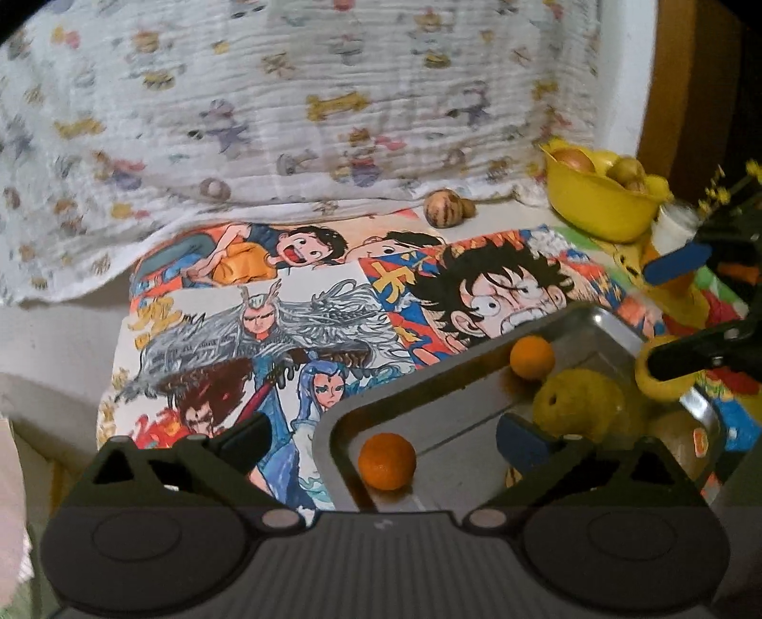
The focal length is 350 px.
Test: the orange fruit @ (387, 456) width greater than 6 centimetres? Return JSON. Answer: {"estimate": false}
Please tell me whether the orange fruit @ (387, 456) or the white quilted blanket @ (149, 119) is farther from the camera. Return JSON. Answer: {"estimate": "white quilted blanket"}
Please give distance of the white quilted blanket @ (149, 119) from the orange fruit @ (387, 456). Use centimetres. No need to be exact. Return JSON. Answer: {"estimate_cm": 40}
